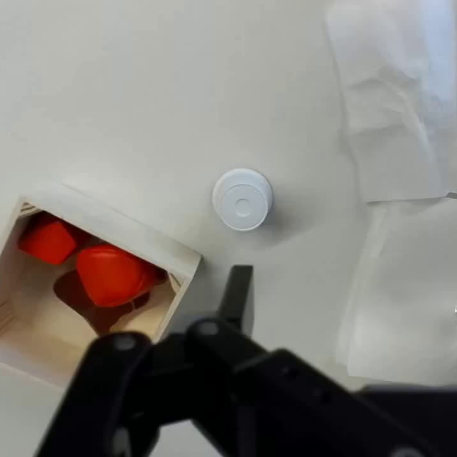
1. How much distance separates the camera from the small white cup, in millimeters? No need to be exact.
350 millimetres
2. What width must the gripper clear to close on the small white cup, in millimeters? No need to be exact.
48 millimetres
